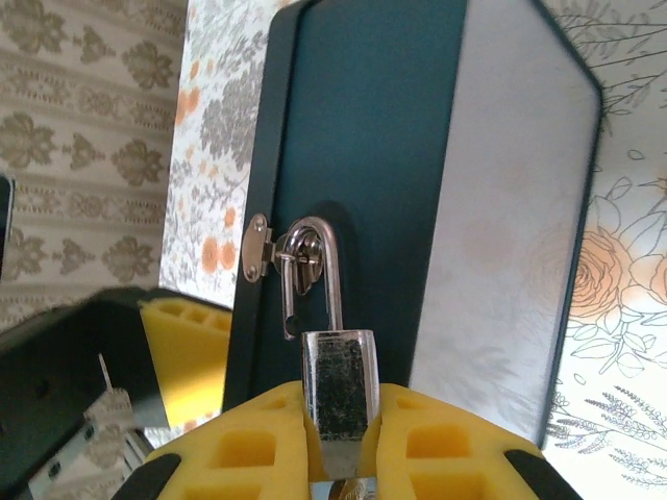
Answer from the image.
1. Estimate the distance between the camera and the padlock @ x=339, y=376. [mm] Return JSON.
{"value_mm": 76}
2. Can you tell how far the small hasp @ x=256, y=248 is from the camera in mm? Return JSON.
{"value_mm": 131}
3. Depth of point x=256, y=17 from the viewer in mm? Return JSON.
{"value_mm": 401}
